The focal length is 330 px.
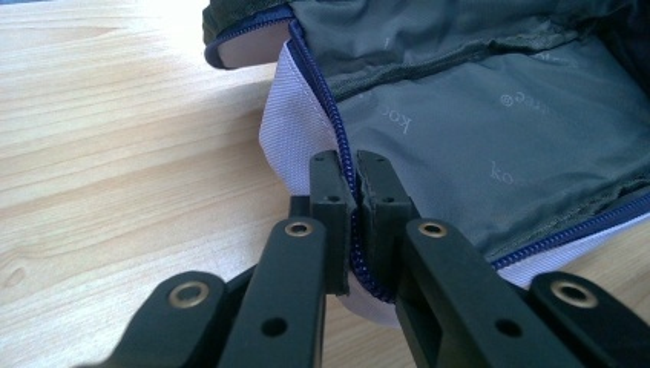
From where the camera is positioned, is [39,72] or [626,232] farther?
[626,232]

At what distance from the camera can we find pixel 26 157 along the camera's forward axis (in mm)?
185

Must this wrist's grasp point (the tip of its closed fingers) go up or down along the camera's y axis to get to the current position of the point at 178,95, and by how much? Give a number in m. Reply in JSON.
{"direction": "up", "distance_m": 0.066}

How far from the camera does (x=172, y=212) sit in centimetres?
18.5

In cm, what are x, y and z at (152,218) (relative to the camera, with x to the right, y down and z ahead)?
(-9.4, 1.9, 18.1)

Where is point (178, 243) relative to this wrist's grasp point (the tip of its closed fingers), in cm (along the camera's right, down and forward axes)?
(-8.8, 2.5, 6.5)

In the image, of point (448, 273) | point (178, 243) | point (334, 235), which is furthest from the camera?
point (178, 243)

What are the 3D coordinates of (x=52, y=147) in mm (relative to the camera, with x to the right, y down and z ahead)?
(-156, -21, 190)

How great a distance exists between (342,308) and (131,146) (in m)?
0.157

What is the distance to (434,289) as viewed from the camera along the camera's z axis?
0.203 feet

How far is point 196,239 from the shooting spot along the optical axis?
0.592 ft

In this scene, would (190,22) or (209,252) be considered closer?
(209,252)

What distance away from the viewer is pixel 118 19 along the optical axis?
0.818 feet

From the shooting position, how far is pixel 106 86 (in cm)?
21.8

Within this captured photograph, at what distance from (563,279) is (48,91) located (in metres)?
0.273

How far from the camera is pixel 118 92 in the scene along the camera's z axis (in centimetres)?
21.7

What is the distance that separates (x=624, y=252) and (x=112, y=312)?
32.4 cm

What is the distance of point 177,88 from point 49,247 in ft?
0.400

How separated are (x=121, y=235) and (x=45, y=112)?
0.321 feet

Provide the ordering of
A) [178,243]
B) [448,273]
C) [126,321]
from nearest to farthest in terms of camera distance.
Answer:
[448,273] < [126,321] < [178,243]

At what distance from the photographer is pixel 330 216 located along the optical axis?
3.23 inches

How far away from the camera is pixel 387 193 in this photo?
0.086 meters

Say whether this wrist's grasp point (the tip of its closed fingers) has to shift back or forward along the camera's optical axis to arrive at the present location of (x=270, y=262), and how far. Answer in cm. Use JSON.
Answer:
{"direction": "back", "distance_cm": 4.7}

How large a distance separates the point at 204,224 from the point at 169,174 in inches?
1.55

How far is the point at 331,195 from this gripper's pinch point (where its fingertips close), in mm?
30

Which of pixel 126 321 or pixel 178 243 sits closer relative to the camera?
pixel 126 321

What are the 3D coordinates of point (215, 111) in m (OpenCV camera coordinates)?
(-0.073, -0.049, 0.225)
